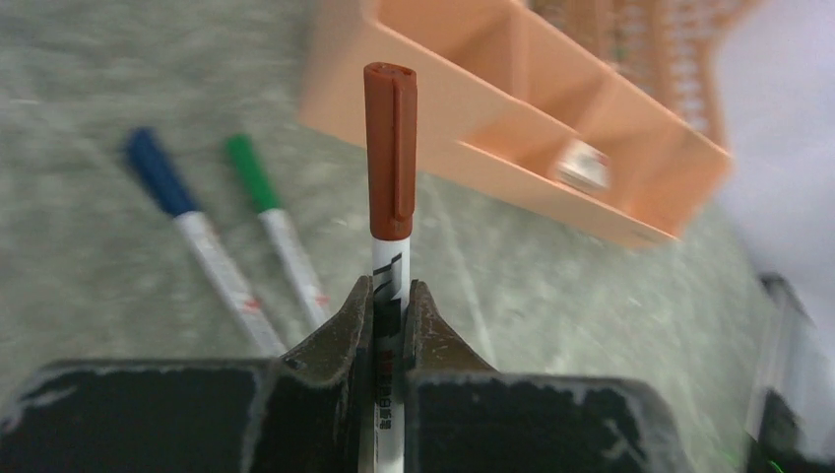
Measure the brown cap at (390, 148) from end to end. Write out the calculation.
Actual size ≈ 4.0 cm
Opposite edges: (390, 64), (390, 239)
Apparent size = 239 - 64 = 175 px
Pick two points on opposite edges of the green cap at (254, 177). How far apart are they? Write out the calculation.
Actual size ≈ 3.8 cm
Opposite edges: (234, 136), (270, 208)
Apparent size = √((270 - 234)² + (208 - 136)²) = 80 px
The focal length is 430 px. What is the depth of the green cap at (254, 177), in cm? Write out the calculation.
Distance from the camera = focal length × actual size / apparent size = 430 × 3.8 / 80 = 20.4 cm
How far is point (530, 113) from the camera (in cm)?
25.7
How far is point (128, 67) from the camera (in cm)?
19.1
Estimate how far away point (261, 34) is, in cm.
23.2
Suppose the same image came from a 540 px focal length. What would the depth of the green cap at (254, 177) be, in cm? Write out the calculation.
Distance from the camera = focal length × actual size / apparent size = 540 × 3.8 / 80 = 25.6 cm
